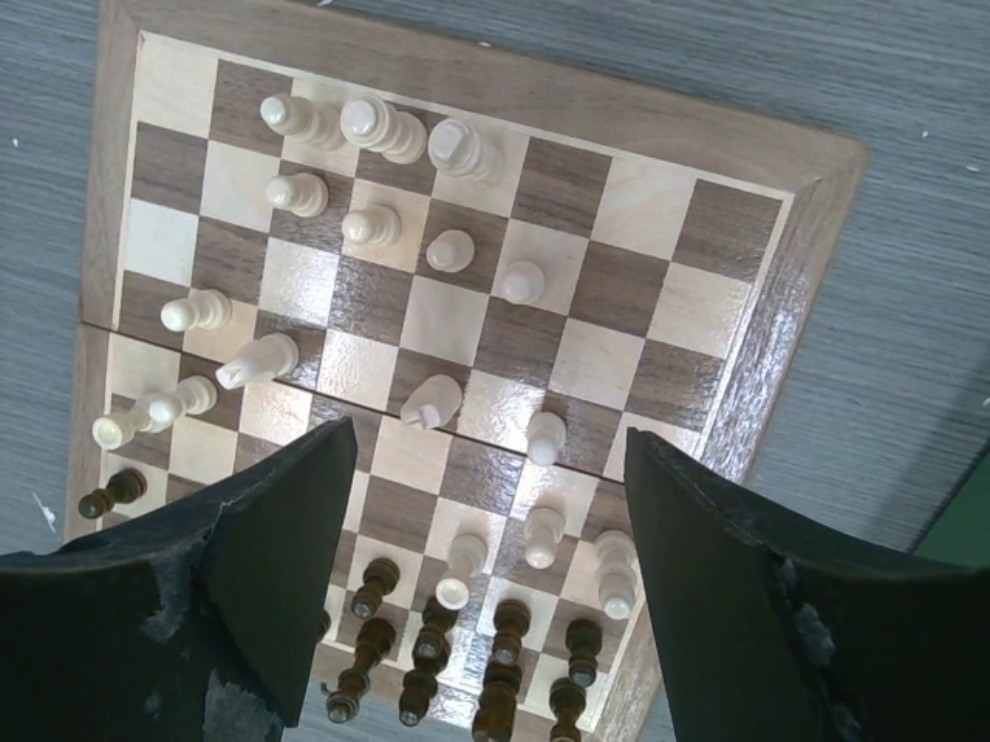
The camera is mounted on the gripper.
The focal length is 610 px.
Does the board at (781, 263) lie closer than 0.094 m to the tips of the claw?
no
